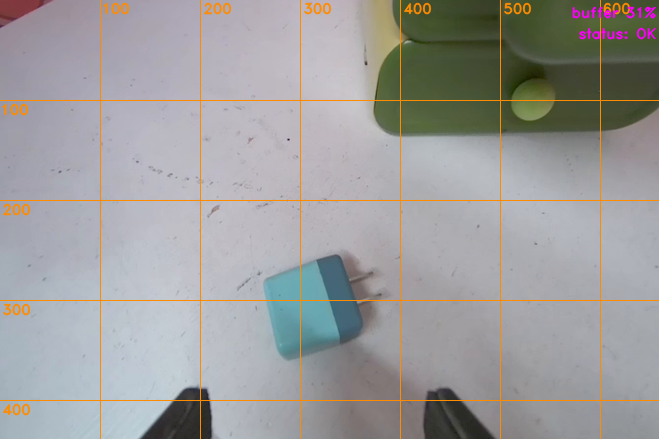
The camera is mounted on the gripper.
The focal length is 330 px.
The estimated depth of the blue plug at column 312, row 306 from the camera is 6.9 in.
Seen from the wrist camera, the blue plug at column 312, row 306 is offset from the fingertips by 0.3 in to the left.
